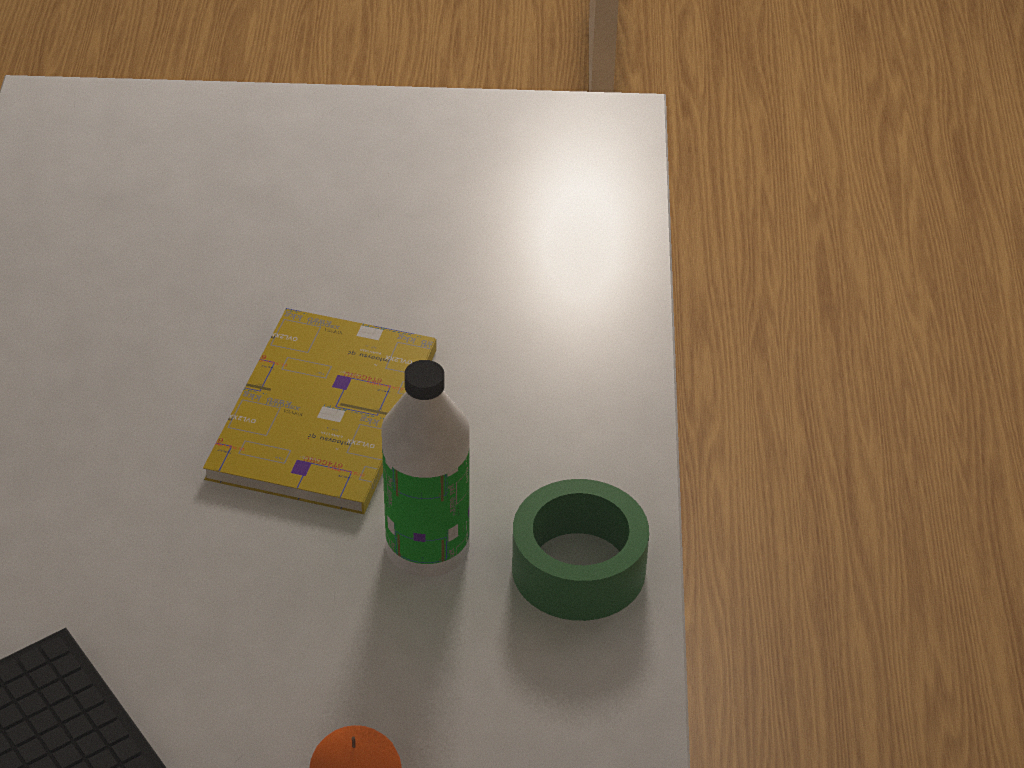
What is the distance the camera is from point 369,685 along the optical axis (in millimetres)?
1657

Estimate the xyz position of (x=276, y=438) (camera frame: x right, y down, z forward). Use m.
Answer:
(-0.197, 0.046, 1.822)

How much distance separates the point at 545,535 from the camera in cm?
175.6

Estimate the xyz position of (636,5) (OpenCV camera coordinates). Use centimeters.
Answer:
(19.7, -60.0, 345.4)

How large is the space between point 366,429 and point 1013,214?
5.059 feet

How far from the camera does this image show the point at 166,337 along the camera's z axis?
1930mm

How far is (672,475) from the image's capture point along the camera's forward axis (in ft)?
5.966

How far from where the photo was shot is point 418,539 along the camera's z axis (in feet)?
5.595

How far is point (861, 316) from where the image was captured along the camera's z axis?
2939 millimetres

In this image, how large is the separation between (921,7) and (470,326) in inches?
68.96

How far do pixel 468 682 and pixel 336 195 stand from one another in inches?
23.43

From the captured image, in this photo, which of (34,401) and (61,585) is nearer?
(61,585)

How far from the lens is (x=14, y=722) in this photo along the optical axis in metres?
1.607

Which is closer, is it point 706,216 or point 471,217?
point 471,217

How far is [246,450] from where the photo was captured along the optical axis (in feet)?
5.944

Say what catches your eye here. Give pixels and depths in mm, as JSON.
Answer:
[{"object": "book", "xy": [317, 411], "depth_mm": 1846}]

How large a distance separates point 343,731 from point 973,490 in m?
1.354

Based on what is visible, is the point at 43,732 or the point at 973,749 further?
the point at 973,749
